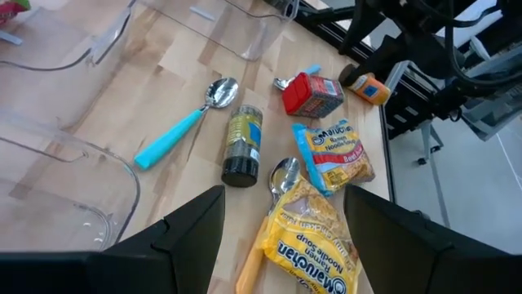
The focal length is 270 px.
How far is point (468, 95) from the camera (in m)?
0.699
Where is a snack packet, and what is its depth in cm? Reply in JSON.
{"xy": [330, 146], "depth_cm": 41.2}
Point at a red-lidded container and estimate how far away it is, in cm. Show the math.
Location: (312, 94)
Edges: (283, 92), (343, 100)
Size in pixels = √((343 - 283)² + (100 - 92)²) = 61 px
Actual size ≈ 10.2 cm
Distance from the camera = focal length × actual size / size in pixels = 270 × 10.2 / 61 = 45.1 cm
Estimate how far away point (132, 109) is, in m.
0.320
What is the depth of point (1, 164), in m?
0.235
